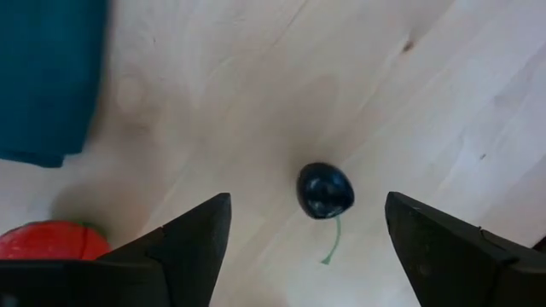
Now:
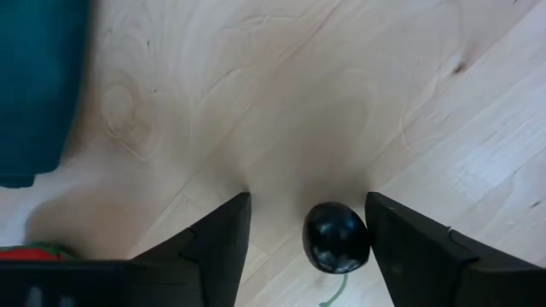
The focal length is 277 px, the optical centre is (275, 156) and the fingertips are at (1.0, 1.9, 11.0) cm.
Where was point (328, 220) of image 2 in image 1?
[316, 176]
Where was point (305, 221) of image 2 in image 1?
[296, 180]
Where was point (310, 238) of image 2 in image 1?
[303, 193]
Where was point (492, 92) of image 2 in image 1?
[436, 65]
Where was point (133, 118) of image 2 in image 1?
[144, 104]
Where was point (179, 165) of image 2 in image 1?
[183, 143]
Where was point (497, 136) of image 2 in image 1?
[445, 102]
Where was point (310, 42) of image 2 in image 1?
[285, 34]
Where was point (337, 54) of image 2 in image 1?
[307, 43]
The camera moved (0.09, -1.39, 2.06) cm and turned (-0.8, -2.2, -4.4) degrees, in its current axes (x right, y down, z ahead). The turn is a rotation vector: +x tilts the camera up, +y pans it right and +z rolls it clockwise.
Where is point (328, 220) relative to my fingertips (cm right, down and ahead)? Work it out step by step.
Match in image 1: (316, 176)
Lens distortion: small
Corrected for the turn = (316, 176) rotated by (0.8, 2.2, 4.4) degrees = (325, 176)
Shift in y = 176 - 220 = -44 px
Pixels from centre = 176 - 156 = 20 px
Depth = (focal length · move down - pixels from centre · move ahead) / shift = (277 · (-1.39) - 20 · 2.06) / (-44) = (-385.03 - 41.2) / (-44) = -426.23 / (-44) = 9.7 cm
Right of the camera = (x - centre x) · depth / focal length = (328 - 275) · 9.7 / 277 = 1.9 cm
Down from the camera = (y - centre y) · depth / focal length = (220 - 156) · 9.7 / 277 = 2.2 cm
From the fingertips = (right, down, depth) - fingertips = (1.9, 2.2, 9.7) - (1.0, 1.9, 11.0) = (0.9, 0.3, -1.3) cm
Would the fingertips close on that exact spot? yes
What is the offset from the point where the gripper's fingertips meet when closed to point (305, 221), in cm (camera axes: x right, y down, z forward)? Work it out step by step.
Match in image 1: (296, 180)
Lens distortion: small
Corrected for the turn = (296, 180) rotated by (0.8, 2.2, 4.4) degrees = (305, 178)
Shift in y = 178 - 221 = -43 px
Pixels from centre = 178 - 156 = 22 px
Depth = (focal length · move down - pixels from centre · move ahead) / shift = (277 · (-1.39) - 22 · 2.06) / (-43) = (-385.03 - 45.32) / (-43) = -430.35 / (-43) = 10.0 cm
Right of the camera = (x - centre x) · depth / focal length = (305 - 275) · 10.0 / 277 = 1.1 cm
Down from the camera = (y - centre y) · depth / focal length = (221 - 156) · 10.0 / 277 = 2.3 cm
From the fingertips = (right, down, depth) - fingertips = (1.1, 2.3, 10.0) - (1.0, 1.9, 11.0) = (0.1, 0.4, -1.0) cm
Would the fingertips close on that exact spot? yes
